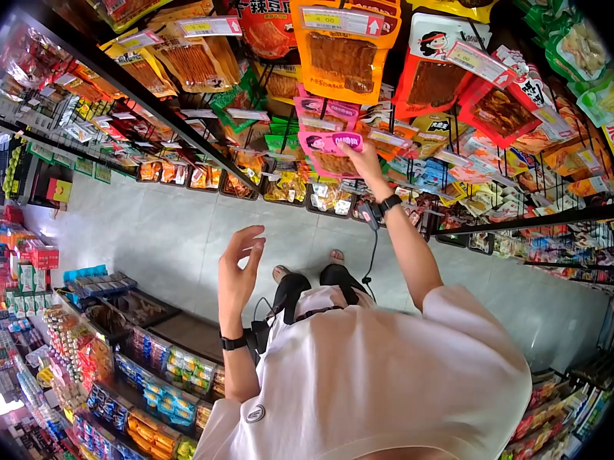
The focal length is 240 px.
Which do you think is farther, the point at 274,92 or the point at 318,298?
the point at 274,92

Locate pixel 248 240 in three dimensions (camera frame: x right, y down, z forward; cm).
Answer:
(-11.2, 2.0, 44.1)

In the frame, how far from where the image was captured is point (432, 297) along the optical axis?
1.215 ft

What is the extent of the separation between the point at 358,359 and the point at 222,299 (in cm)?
24.5

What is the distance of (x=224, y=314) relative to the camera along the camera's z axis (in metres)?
0.374

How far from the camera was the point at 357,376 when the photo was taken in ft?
0.815

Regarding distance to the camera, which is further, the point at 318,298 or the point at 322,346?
the point at 318,298

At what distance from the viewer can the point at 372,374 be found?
24.3cm

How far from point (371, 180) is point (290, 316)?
0.368m

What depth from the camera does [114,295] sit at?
4.879ft

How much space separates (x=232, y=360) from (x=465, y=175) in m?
0.841

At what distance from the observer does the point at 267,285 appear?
5.592 ft

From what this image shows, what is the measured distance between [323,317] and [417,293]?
20.5cm

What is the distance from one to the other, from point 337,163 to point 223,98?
1.381 ft

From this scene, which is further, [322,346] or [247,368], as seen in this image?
[247,368]

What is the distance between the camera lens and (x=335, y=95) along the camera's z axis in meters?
0.455

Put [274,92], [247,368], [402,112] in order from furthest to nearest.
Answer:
[274,92] > [402,112] > [247,368]

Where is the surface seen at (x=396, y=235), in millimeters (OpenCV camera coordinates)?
(197, 13, 497)

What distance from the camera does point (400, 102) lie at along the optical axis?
43.8 centimetres

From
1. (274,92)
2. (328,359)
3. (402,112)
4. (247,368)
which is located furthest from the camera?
(274,92)

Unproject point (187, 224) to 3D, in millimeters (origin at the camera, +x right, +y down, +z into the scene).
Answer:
(-992, -45, 1788)

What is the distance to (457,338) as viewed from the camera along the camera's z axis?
0.236 meters

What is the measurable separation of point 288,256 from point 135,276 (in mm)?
1569
